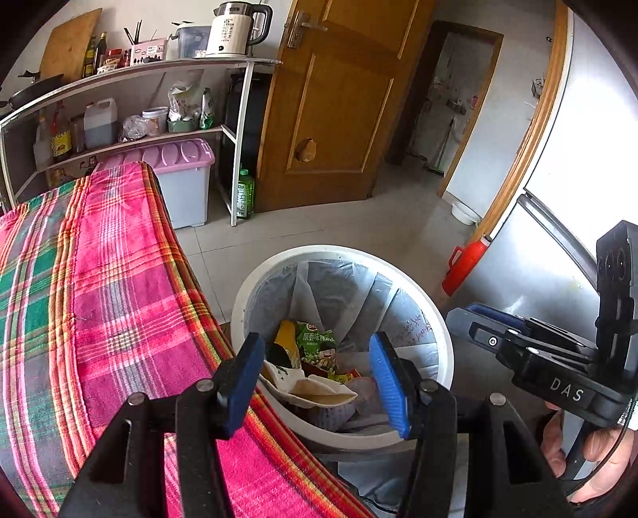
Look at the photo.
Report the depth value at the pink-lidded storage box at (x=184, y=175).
767mm
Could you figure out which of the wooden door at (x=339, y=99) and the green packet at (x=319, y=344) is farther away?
The wooden door
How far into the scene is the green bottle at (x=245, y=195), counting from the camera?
1008mm
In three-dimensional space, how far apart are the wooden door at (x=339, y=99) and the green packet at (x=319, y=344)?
1072mm
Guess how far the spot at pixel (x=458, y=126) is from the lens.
2511mm
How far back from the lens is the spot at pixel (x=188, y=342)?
141mm
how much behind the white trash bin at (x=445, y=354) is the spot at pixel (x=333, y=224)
999mm
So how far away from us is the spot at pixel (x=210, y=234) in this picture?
975mm
